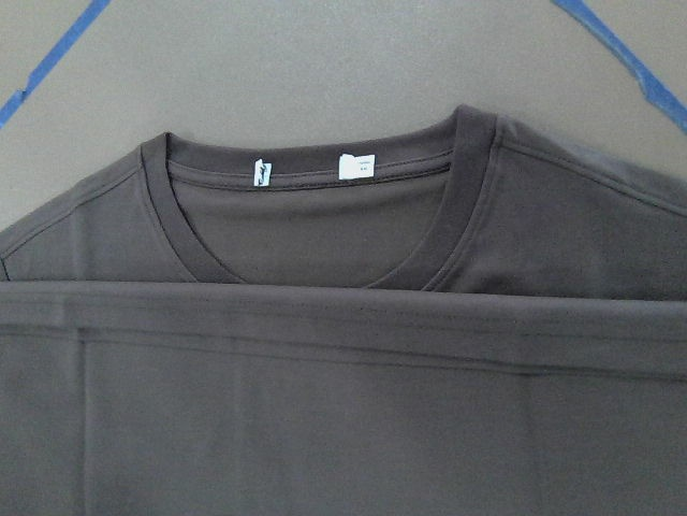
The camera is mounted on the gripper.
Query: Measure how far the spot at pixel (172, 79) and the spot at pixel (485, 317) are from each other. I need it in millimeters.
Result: 222 mm
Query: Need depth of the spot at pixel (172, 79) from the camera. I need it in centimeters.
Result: 29.2 cm
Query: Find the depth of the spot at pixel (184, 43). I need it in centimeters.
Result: 29.1 cm
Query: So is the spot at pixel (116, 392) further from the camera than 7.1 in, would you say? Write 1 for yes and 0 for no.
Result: 1
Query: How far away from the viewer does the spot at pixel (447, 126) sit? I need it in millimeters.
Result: 251 mm
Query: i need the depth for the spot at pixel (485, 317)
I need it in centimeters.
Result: 23.9 cm
